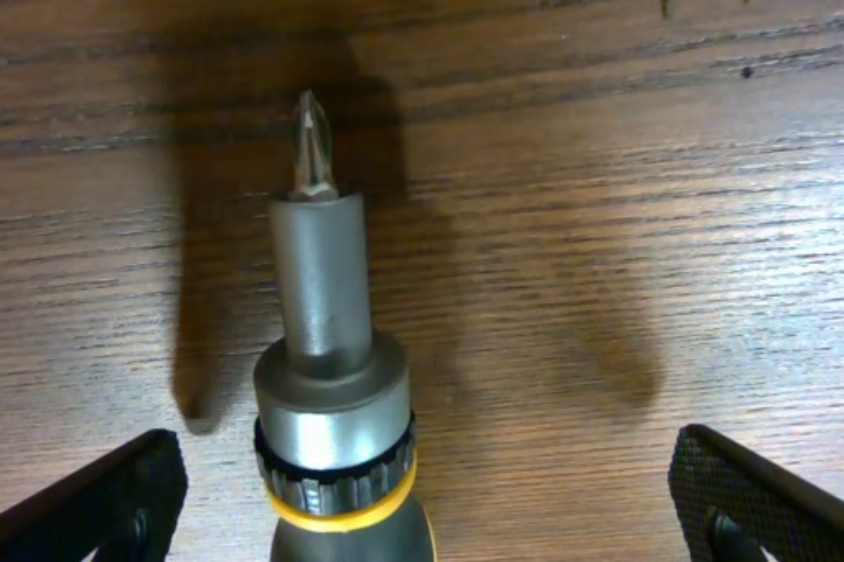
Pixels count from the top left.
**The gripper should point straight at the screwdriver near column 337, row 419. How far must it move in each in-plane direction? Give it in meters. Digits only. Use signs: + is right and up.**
-0.011, +0.024

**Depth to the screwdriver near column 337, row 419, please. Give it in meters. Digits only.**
0.069

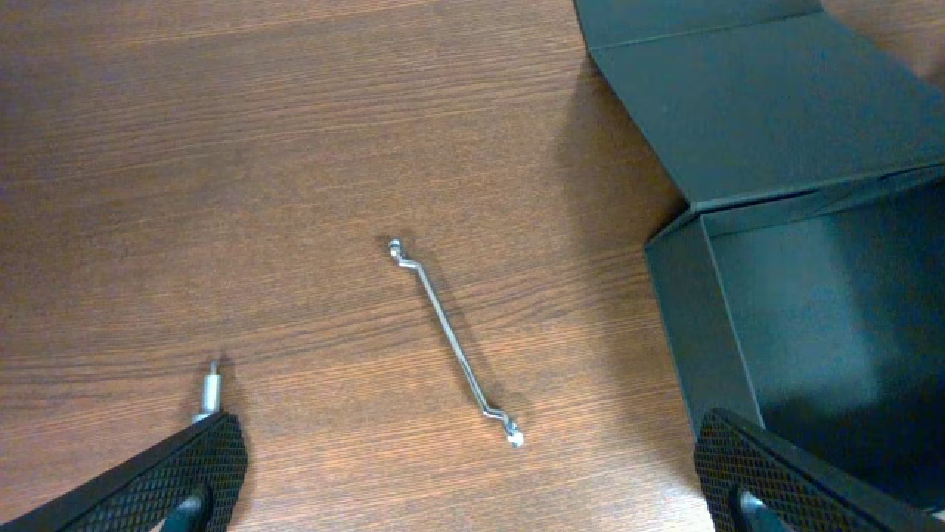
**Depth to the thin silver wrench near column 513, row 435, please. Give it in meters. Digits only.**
0.313

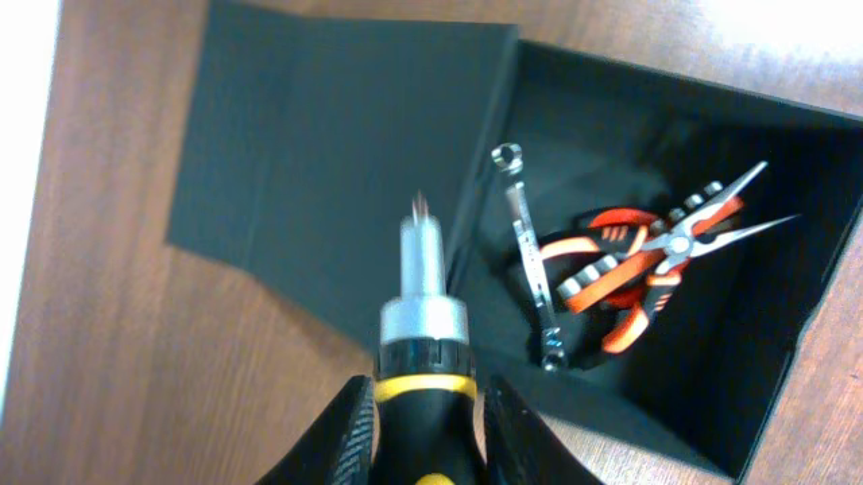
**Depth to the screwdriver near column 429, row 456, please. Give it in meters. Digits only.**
0.081

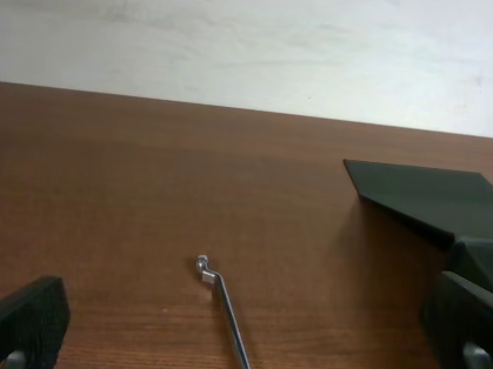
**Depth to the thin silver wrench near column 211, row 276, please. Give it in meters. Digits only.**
0.307

